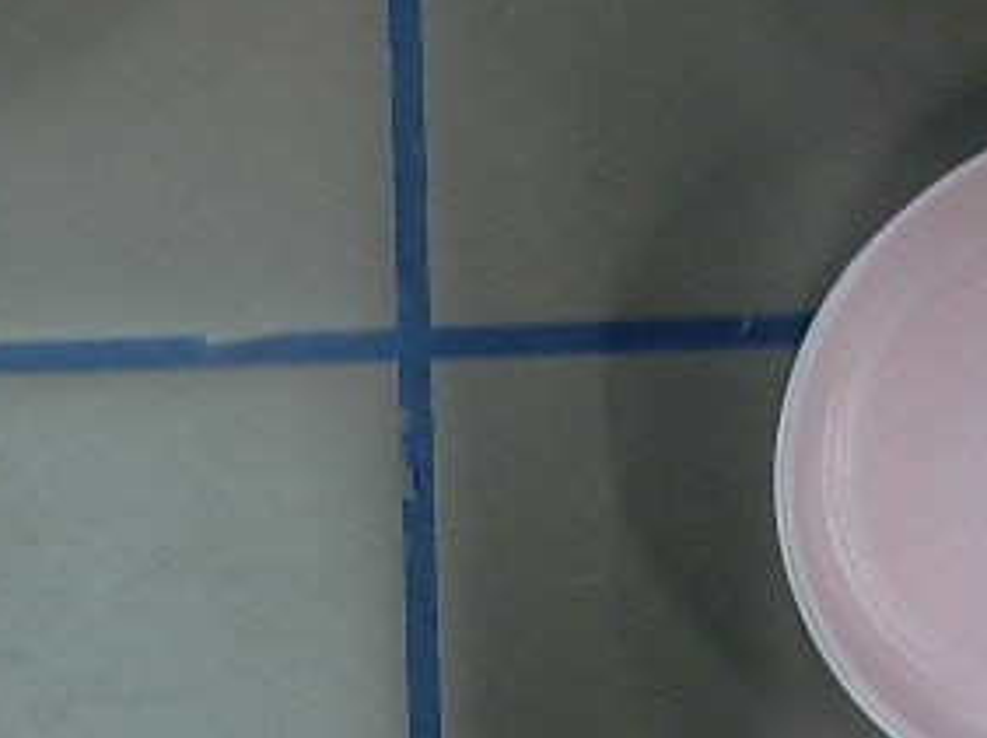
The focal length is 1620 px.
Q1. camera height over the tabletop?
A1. About 50.0 cm

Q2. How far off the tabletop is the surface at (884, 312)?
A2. About 1.7 cm

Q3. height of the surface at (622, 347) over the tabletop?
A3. About 0.0 cm

